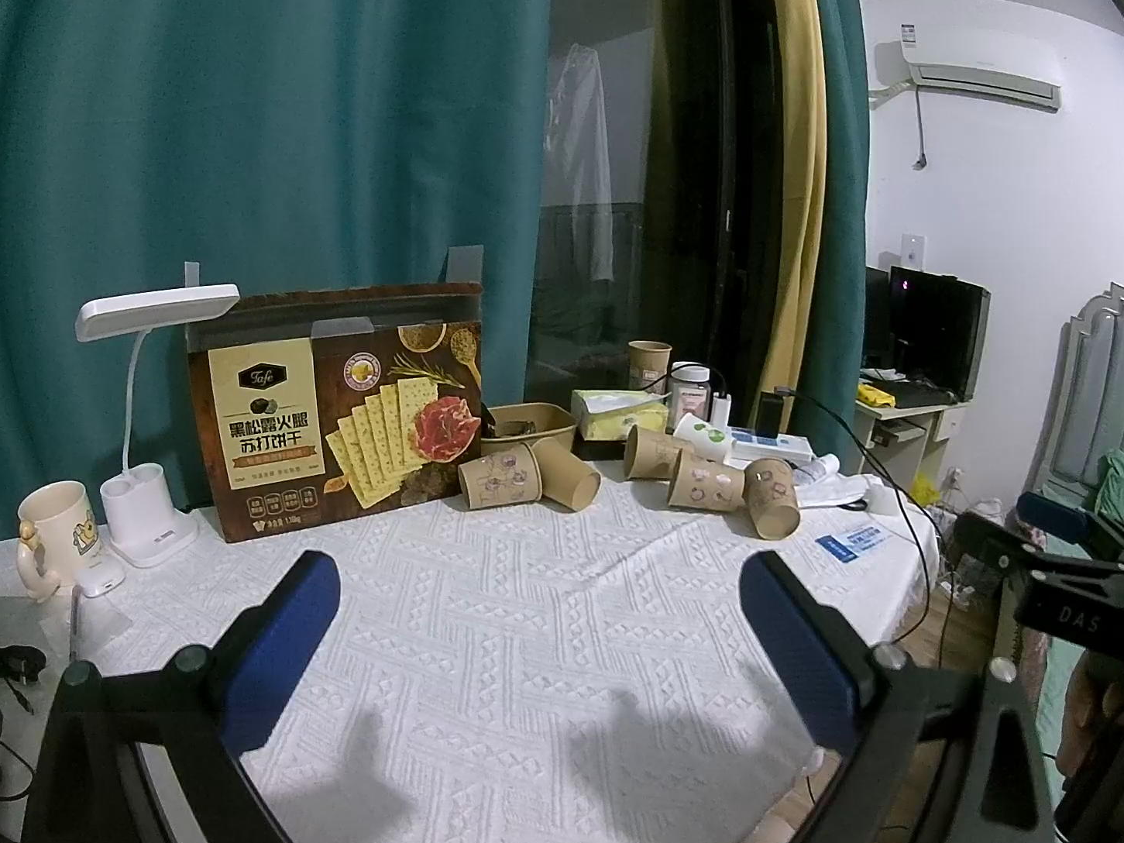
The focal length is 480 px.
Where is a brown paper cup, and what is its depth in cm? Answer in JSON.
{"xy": [571, 480], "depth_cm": 55.4}
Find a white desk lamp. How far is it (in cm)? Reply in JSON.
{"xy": [149, 529], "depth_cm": 39.5}
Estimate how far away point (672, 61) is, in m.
1.127
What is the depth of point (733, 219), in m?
1.149
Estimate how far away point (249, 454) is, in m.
0.434
